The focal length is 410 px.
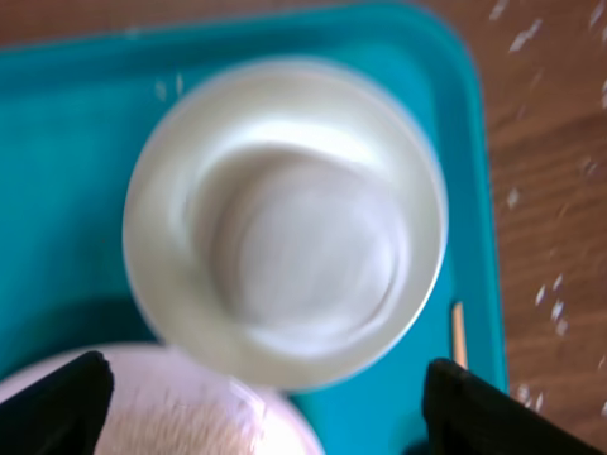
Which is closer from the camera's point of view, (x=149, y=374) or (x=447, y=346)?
(x=149, y=374)

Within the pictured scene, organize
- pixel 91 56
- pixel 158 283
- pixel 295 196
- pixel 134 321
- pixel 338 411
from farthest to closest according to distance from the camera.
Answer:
pixel 338 411, pixel 134 321, pixel 91 56, pixel 158 283, pixel 295 196

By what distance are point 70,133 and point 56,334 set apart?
0.091 meters

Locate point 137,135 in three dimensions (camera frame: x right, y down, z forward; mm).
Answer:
(-74, -41, 176)

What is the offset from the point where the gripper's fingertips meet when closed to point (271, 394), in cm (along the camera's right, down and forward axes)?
(-0.7, 4.7, 10.4)

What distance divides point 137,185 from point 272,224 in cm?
5.8

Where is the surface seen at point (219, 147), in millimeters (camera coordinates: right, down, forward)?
(-29, -27, 138)

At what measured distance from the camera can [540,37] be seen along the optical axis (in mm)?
217

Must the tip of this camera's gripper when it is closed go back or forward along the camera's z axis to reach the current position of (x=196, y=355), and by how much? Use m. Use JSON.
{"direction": "forward", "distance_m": 0.050}

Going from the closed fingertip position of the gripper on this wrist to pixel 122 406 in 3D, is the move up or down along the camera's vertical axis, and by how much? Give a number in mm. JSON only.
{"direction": "down", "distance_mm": 48}

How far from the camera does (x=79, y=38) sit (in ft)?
0.552

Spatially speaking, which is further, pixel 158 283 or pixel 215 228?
pixel 158 283

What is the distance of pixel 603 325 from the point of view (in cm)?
24.9

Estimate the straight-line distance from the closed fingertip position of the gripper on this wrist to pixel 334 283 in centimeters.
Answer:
3.1

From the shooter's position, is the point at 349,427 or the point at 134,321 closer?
the point at 134,321

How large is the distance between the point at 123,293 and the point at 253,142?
0.100 metres

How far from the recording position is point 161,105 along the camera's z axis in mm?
177

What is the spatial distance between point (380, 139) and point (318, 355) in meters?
0.082

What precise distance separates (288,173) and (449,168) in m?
0.128

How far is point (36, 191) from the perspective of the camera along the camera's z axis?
0.170 metres

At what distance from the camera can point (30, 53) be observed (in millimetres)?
155

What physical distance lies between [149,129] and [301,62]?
0.246 feet

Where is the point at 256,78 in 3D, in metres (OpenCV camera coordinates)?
(-0.017, -0.051, 0.141)

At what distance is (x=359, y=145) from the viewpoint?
0.473 ft

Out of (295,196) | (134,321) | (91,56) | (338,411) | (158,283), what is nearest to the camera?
(295,196)

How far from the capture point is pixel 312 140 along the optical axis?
140 millimetres

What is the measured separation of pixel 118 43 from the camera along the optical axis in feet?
0.532
